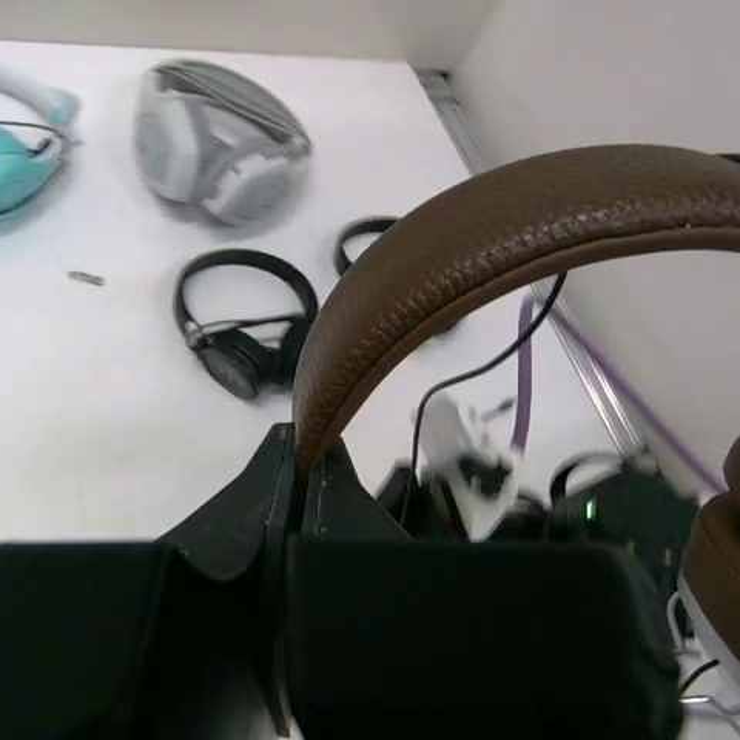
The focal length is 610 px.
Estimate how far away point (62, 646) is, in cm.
3.1
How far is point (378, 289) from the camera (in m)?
0.11
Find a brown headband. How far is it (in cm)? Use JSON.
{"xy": [540, 216], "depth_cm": 9.7}
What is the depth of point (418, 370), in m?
0.68
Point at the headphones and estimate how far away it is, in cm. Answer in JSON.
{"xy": [218, 142], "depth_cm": 60.1}
